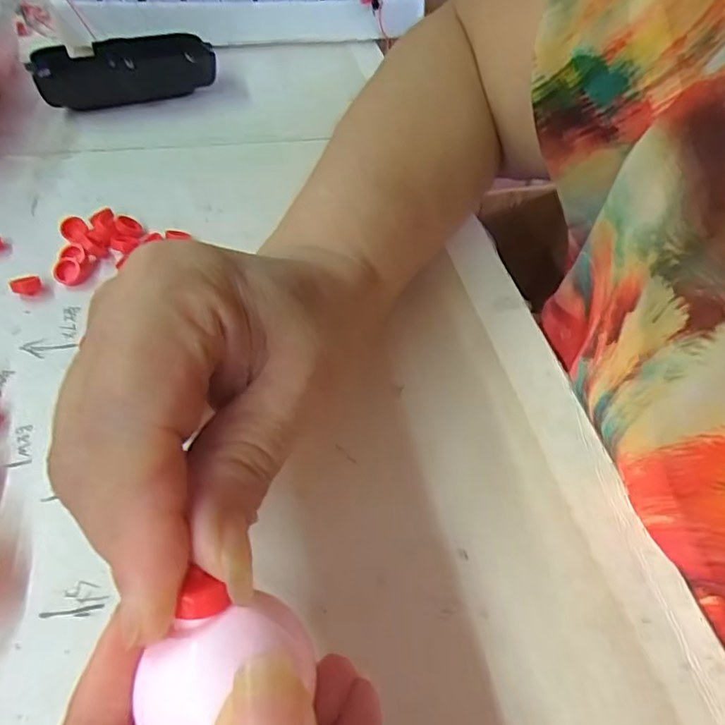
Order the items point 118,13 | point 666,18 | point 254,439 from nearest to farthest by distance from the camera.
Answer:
1. point 254,439
2. point 666,18
3. point 118,13

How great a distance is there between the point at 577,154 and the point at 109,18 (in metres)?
0.35

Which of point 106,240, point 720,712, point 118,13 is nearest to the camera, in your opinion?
point 720,712

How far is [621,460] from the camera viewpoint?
20.1cm

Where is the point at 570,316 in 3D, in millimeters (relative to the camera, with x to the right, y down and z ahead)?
(96, -21, 259)

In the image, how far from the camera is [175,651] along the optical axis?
0.345 feet

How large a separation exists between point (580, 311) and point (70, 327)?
225mm

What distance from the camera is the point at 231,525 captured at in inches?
4.50

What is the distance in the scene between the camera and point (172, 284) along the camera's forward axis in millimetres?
121

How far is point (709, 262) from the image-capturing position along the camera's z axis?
0.593 feet

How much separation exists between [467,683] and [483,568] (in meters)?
0.03

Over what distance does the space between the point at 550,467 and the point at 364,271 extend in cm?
10.4

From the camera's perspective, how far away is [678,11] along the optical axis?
18.2 centimetres

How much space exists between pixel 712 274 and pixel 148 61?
37.7cm

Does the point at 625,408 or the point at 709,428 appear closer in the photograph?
the point at 709,428

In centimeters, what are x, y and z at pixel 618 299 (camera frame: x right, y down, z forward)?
(9.5, -2.3, 20.8)

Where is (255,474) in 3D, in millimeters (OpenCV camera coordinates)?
(-24, 25, 127)

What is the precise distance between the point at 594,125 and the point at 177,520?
22.2 centimetres

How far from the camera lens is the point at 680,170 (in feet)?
0.61

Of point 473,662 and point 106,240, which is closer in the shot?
point 473,662

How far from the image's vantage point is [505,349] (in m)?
0.25

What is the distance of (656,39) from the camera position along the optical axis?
19.0cm

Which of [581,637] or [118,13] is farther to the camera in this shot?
[118,13]
